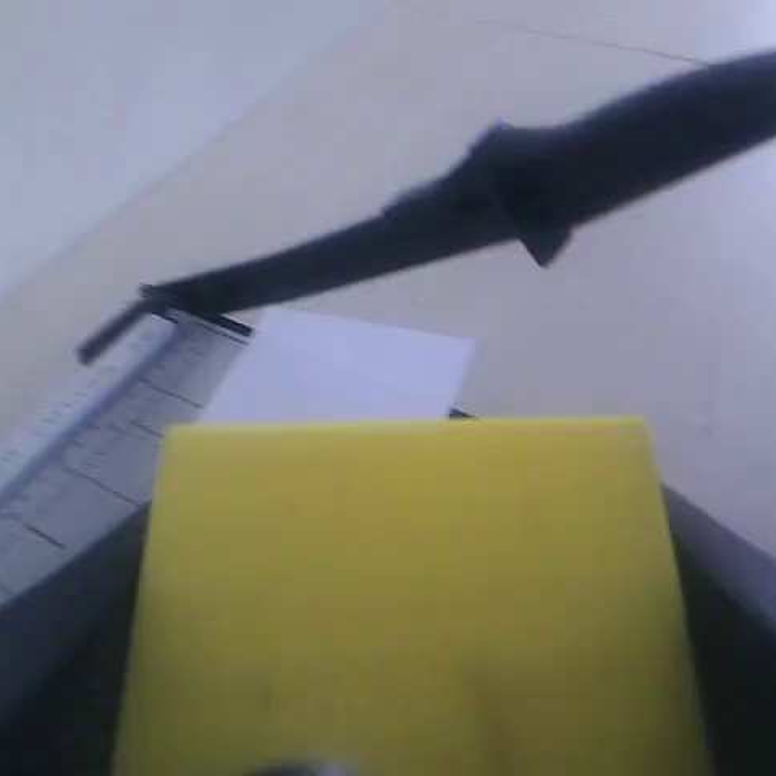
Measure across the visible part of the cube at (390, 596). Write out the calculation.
Actual size: about 6.3 cm
Opposite edges: (138, 596), (681, 596)
Size in the image = 681 - 138 = 543 px
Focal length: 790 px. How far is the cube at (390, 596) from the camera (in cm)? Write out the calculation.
Depth = focal length * actual size / size in the image = 790 * 6.3 / 543 = 9.2 cm
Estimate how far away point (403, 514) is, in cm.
9.6
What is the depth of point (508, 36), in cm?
61.3
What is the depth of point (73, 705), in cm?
8.2
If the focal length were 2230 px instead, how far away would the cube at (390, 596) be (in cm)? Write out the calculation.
Depth = focal length * actual size / size in the image = 2230 * 6.3 / 543 = 25.9 cm
